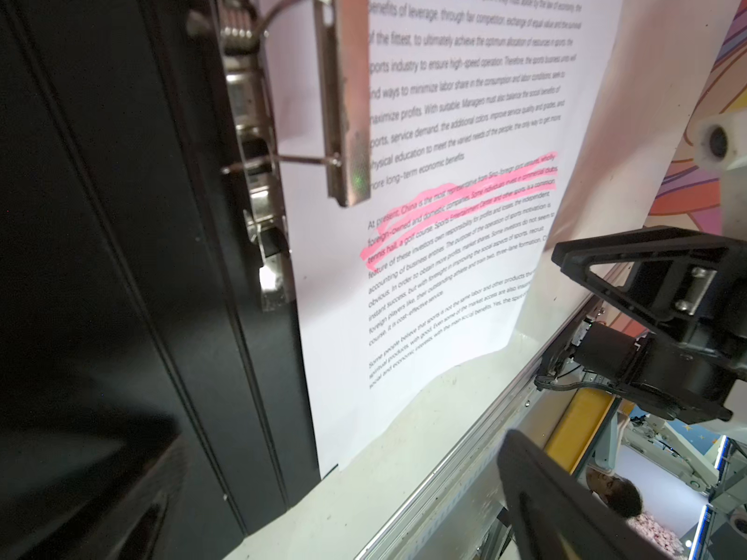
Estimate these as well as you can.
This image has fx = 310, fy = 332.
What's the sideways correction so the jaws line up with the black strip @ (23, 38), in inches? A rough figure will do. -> 2 inches to the left or so.
